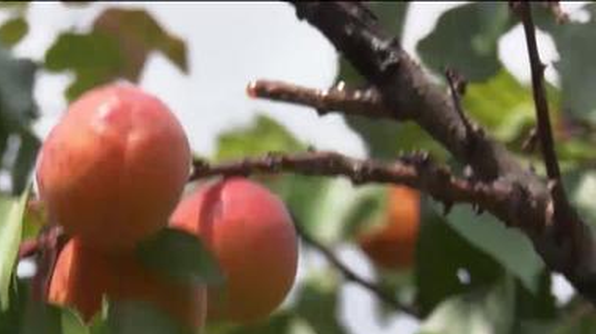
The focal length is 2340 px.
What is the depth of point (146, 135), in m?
0.711
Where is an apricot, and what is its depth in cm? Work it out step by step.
Pixel: (113, 167)
Edges: (83, 243), (143, 91)
Size in the image = sqrt((143 - 83)^2 + (243 - 91)^2) = 163 px
Real size: about 5.0 cm
Depth = focal length * real size / size in the image = 2340 * 5.0 / 163 = 71.8 cm
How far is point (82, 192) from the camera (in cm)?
70.3
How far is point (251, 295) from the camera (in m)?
0.755
